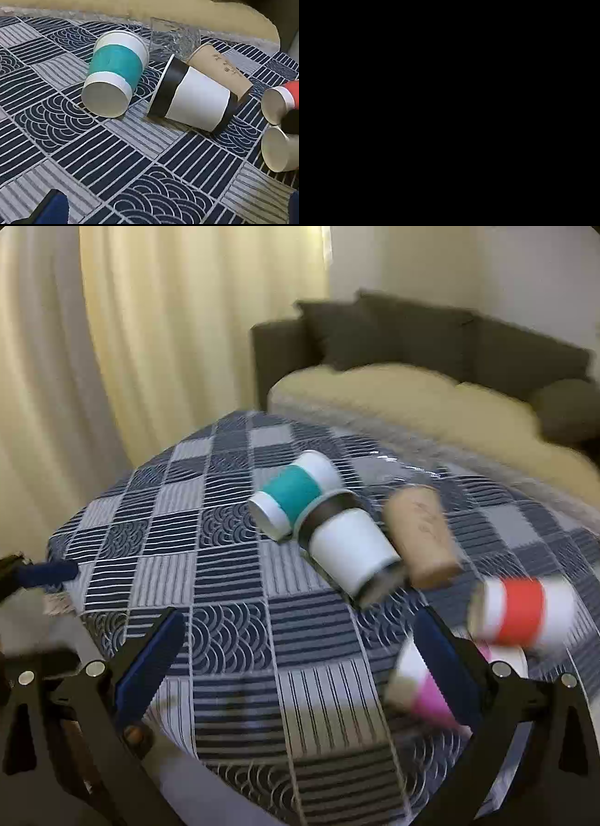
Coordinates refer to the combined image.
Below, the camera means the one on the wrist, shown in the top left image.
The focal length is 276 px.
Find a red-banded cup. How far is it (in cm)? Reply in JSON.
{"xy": [295, 97], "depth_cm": 36.2}
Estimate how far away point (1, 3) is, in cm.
63.7
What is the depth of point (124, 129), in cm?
30.2
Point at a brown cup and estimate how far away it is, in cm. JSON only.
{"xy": [221, 71], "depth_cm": 35.6}
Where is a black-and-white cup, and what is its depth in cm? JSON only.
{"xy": [192, 97], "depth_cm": 29.8}
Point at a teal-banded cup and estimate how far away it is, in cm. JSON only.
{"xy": [114, 78], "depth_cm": 27.9}
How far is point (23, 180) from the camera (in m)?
0.212
